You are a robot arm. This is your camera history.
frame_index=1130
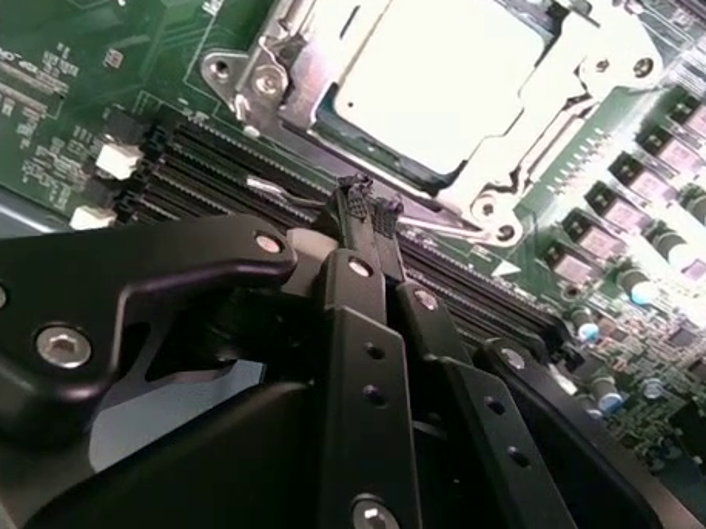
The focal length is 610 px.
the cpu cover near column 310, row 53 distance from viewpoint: 14.9 cm.
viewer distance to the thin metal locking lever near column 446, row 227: 18.2 cm.
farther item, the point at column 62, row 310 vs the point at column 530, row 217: The point at column 530, row 217.
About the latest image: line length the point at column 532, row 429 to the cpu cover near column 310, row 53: 9.9 cm.
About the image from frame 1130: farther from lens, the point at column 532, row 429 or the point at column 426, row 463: The point at column 532, row 429.
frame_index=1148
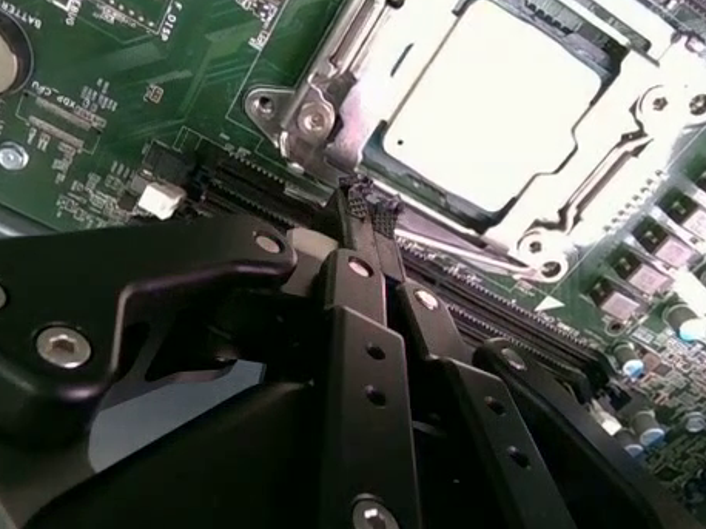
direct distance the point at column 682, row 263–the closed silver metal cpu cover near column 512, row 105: 7.0 cm.
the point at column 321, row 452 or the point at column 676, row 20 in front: The point at column 321, row 452.
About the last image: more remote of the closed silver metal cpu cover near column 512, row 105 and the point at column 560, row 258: The point at column 560, row 258.
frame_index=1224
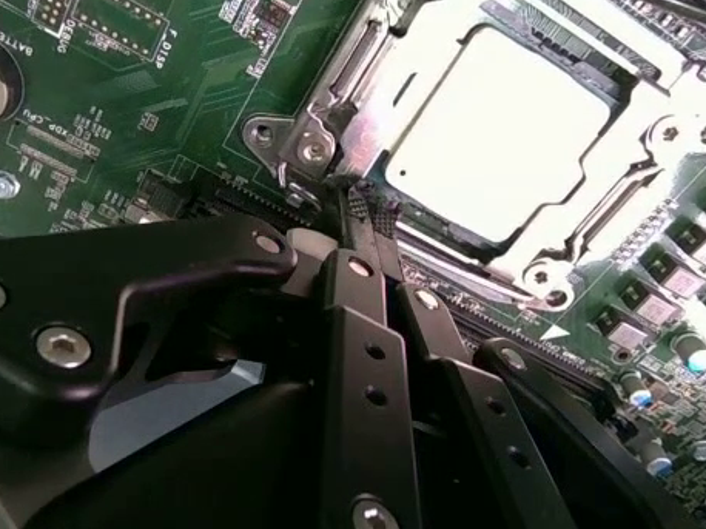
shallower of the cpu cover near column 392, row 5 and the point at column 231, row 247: The point at column 231, row 247.
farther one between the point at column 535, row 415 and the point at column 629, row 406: The point at column 629, row 406.
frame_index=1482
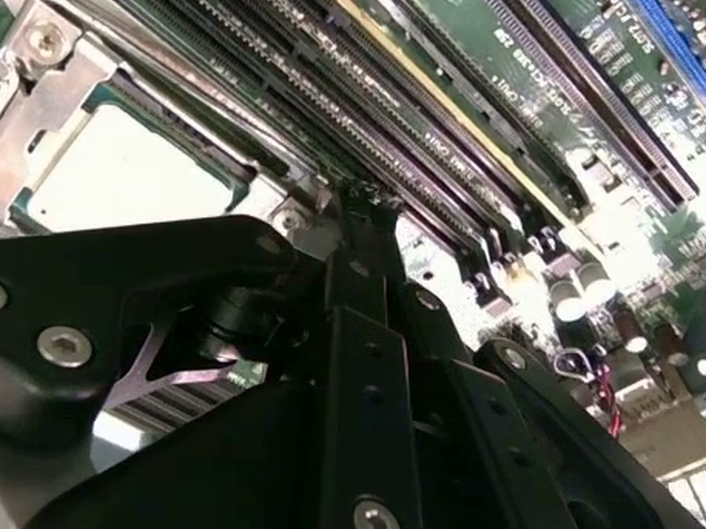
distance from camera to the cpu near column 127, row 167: 14.2 cm.
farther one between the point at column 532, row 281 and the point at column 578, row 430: The point at column 532, row 281.
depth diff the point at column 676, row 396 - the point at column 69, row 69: 6.7 cm.
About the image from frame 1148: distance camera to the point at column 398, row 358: 9.7 cm.
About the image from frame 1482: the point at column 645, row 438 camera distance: 19.4 cm.
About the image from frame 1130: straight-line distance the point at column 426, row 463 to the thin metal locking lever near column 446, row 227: 10.2 cm.
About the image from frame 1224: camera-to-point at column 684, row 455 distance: 21.2 cm.
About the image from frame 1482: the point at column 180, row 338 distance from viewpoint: 10.7 cm.
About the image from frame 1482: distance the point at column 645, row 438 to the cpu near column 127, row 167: 17.1 cm.
